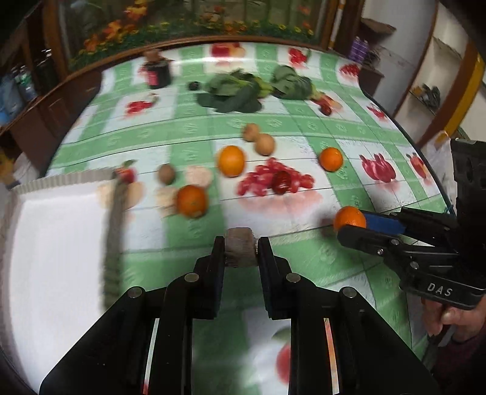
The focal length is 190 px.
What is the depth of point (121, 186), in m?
0.167
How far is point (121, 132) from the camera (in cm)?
24.3
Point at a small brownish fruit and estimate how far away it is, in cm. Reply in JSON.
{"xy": [240, 247], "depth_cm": 11.1}
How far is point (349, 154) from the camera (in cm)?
25.5
